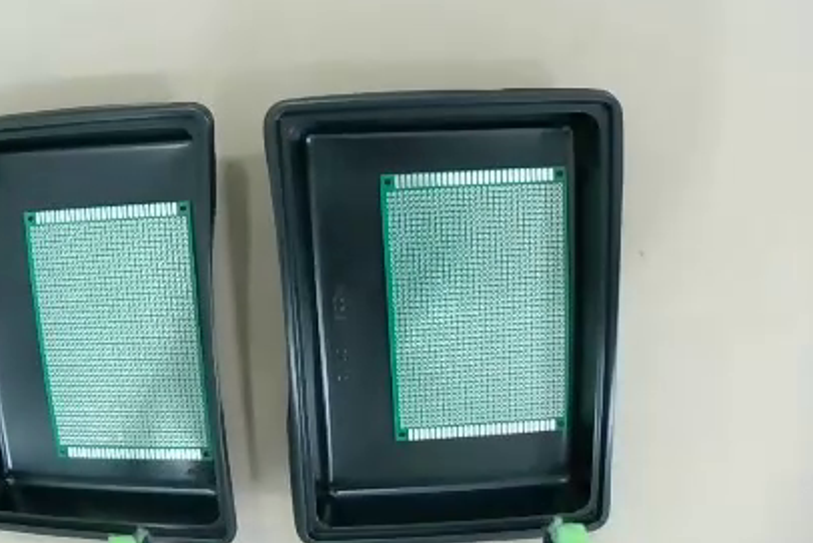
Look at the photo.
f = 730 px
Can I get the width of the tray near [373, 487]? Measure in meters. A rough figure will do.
roughly 0.13m
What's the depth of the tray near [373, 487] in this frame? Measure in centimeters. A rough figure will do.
roughly 33cm
